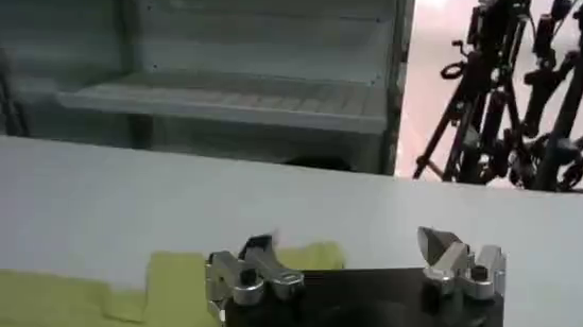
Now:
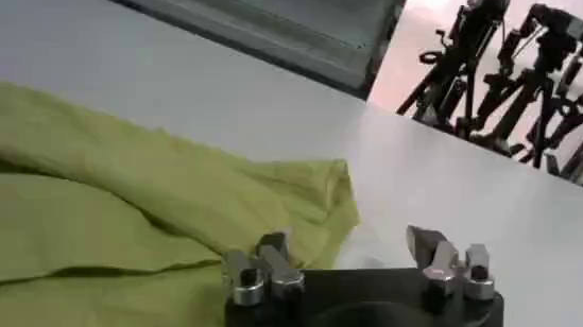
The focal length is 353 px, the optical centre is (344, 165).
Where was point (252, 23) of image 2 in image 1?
[254, 96]
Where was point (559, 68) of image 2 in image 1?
out of view
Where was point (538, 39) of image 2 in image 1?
[576, 15]
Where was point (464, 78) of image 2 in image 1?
[501, 88]
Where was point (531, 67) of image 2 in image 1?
[576, 48]
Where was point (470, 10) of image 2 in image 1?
[486, 9]
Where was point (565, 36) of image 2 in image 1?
out of view
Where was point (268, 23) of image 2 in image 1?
[271, 90]
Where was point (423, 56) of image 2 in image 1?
[445, 72]
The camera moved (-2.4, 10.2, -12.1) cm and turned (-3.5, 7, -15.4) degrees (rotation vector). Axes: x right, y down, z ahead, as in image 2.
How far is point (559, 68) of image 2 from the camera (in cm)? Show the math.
Match in image 1: out of view, so can't triangulate
Estimated depth ~ 107.3 cm
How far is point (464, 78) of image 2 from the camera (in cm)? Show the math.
Match in image 1: (501, 88)
Lens distortion: small
Without the rotation = (501, 88) rotated by (3.5, -7, 15.4) degrees = (470, 107)
Parallax in y = 107 - 78 = 29 px
Pixels from centre = 107 - 165 = -58 px
Depth = (focal length * move down - pixels from centre * move ahead) / parallax = (353 * 10.2 - (-58) * (-12.1)) / 29 = (3600.6 - 701.8) / 29 = 2898.8 / 29 = 100.0 cm
